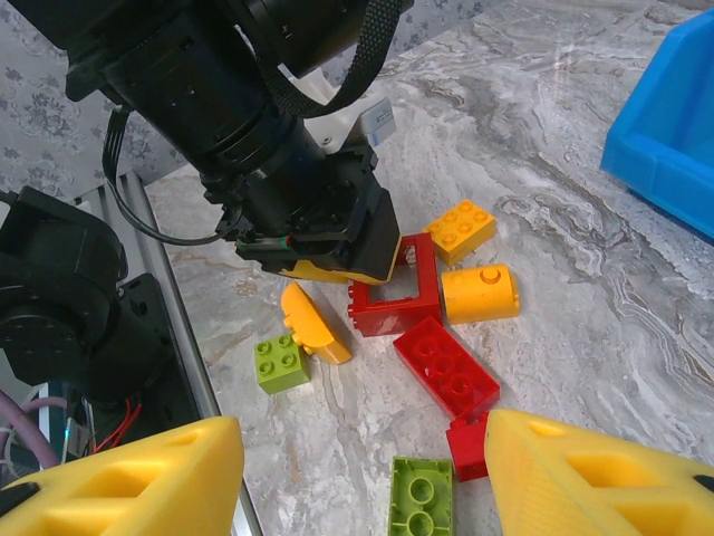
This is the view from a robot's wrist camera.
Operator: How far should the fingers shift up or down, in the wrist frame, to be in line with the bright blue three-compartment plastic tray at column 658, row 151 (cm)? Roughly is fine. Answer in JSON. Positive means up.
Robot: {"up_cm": 2}
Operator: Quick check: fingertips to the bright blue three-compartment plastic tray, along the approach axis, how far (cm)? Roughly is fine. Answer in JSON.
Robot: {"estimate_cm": 22}
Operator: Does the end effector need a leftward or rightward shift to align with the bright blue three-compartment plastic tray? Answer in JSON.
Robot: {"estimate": "right"}
